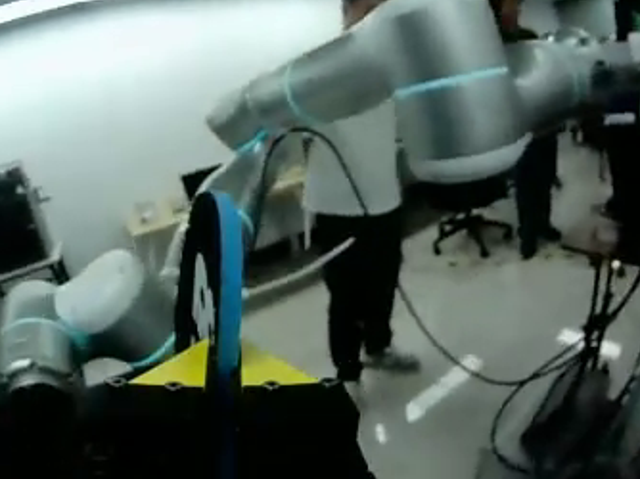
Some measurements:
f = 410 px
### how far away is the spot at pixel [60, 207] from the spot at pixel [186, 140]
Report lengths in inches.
Somewhere around 44.3 inches.

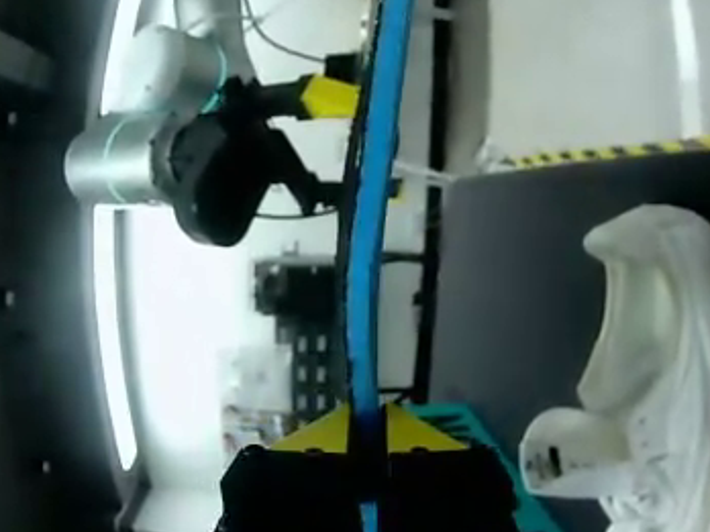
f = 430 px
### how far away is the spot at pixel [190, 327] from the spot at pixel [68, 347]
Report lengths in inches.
Somewhere around 40.3 inches.

